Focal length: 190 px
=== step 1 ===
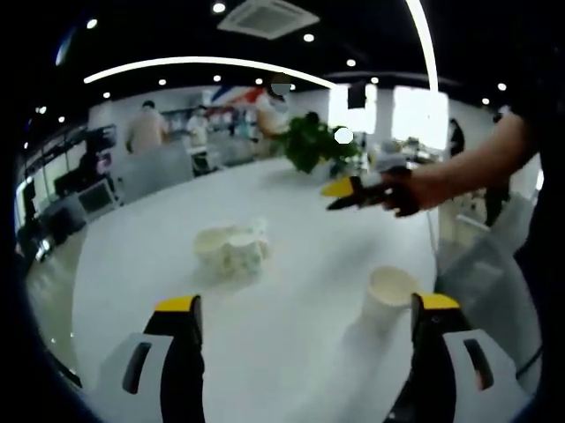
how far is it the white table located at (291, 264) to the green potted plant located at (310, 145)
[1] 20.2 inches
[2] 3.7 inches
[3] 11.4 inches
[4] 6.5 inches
1
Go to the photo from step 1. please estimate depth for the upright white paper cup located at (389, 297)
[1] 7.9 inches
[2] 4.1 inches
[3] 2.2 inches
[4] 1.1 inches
1
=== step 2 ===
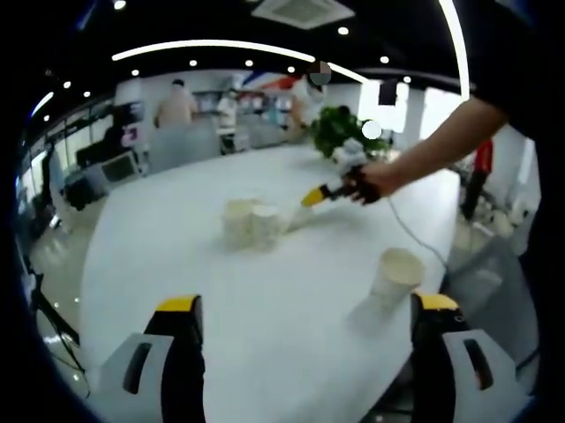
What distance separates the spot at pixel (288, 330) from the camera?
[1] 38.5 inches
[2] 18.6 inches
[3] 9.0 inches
3
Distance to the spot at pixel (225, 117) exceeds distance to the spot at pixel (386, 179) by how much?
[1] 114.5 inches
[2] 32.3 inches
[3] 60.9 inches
1
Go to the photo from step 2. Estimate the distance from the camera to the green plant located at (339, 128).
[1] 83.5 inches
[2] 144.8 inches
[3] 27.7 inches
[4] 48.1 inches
3
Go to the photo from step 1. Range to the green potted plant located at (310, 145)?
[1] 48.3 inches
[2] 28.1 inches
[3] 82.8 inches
2
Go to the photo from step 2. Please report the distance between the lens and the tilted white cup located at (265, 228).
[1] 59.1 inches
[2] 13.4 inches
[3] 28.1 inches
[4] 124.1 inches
2
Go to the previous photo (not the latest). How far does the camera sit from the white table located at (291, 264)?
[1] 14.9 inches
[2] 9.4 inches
1
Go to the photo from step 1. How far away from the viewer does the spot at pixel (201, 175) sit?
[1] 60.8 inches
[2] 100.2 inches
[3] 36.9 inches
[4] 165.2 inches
2
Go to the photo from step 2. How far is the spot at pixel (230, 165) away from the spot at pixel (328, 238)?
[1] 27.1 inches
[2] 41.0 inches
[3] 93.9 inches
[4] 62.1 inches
1
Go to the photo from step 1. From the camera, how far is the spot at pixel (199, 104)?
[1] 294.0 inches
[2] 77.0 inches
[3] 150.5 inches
3
